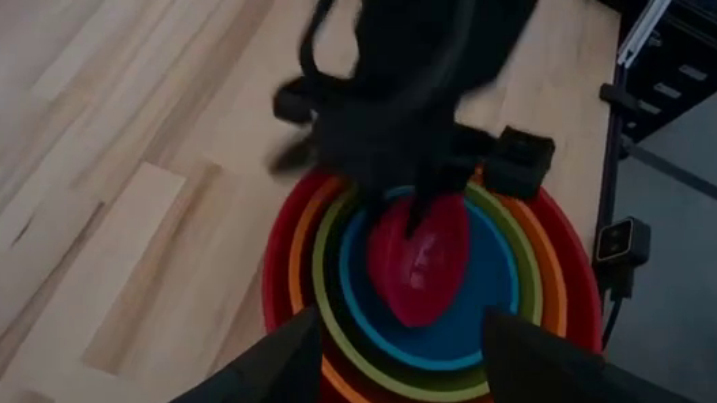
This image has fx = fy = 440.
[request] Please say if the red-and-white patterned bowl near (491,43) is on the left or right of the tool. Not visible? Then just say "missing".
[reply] missing
[request] Locate the blue bowl and estimate the distance from the camera (centimeters). Not visible? Then just say "missing".
[reply] (495,278), 37.0 cm
